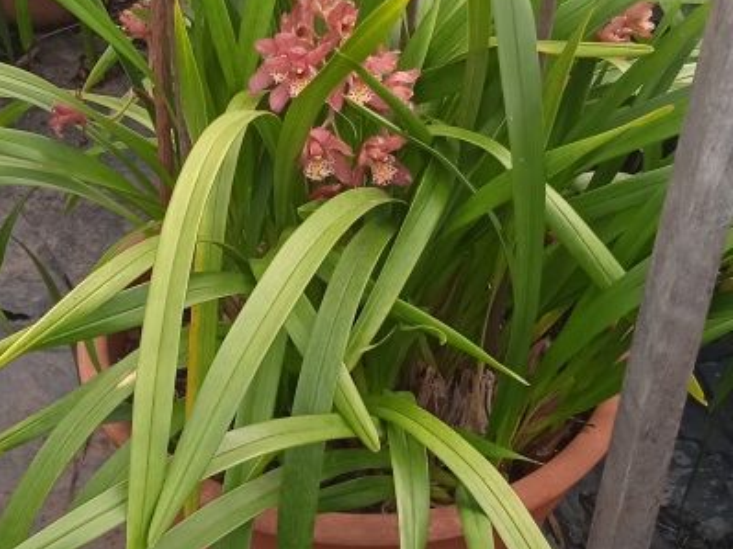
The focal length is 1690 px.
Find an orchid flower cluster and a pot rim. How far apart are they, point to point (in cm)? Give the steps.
Orchid flower cluster: at (302, 67), depth ≈ 112.2 cm
Pot rim: at (441, 516), depth ≈ 120.9 cm
Offset across the image ≈ 33.0 cm
Depth offset = 120.9 - 112.2 = 8.7 cm
Distance = √(offset across the image² + depth offset²) = √(33.0² + 8.7²) = 34.1 cm
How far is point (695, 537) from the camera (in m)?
1.62
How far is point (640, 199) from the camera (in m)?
1.22
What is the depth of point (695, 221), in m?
1.01
